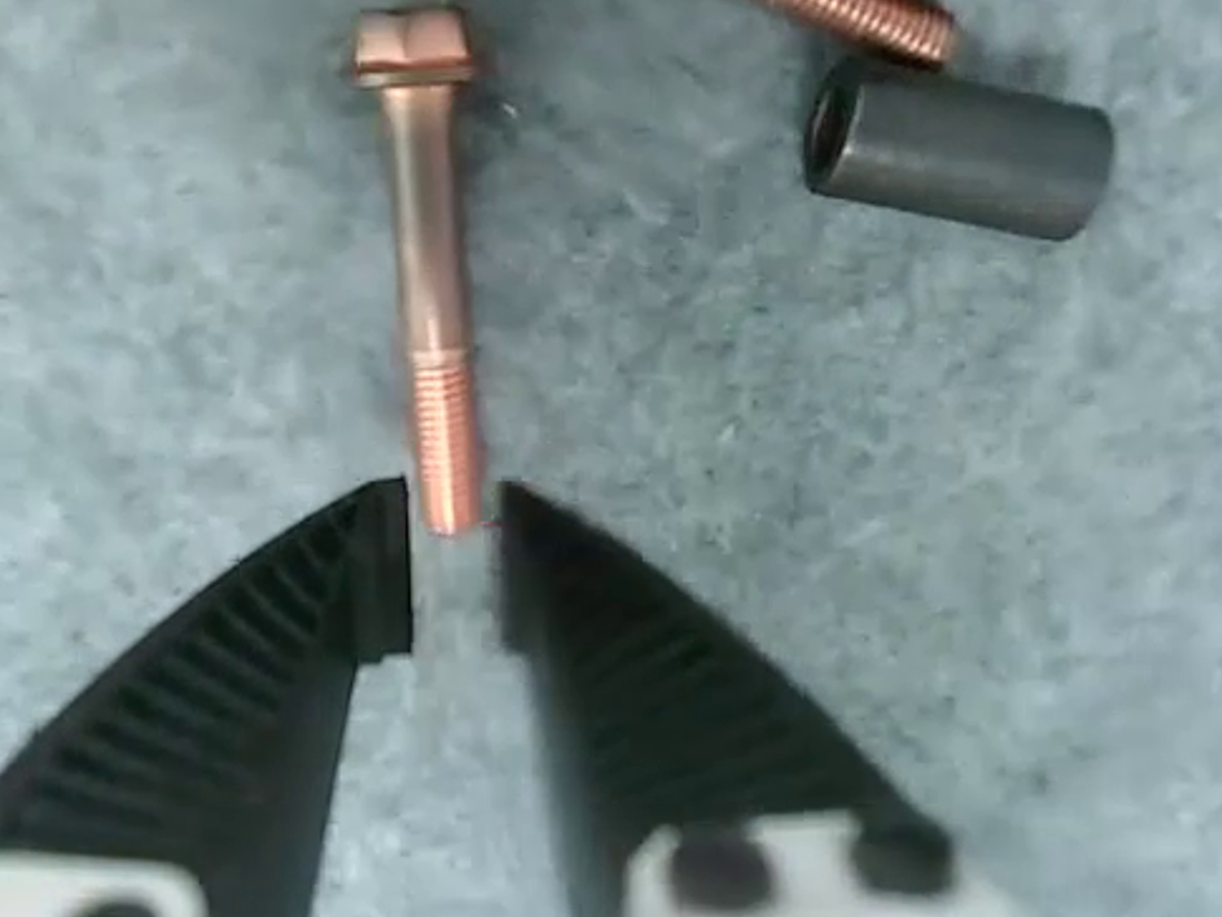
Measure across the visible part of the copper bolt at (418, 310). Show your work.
Real span ≈ 7.5 cm
Endpoints: (411, 8), (424, 525)
Span in pixels = √((424 - 411)² + (525 - 8)²) = 517 px
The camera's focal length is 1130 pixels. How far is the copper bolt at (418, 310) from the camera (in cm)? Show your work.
Distance from the camera = focal length × real span / span in pixels = 1130 × 7.5 / 517 = 16.4 cm
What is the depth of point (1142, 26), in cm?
15.3
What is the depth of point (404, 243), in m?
0.15
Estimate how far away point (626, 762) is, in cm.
8.7
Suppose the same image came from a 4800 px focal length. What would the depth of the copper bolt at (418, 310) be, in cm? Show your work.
Distance from the camera = focal length × real span / span in pixels = 4800 × 7.5 / 517 = 69.6 cm
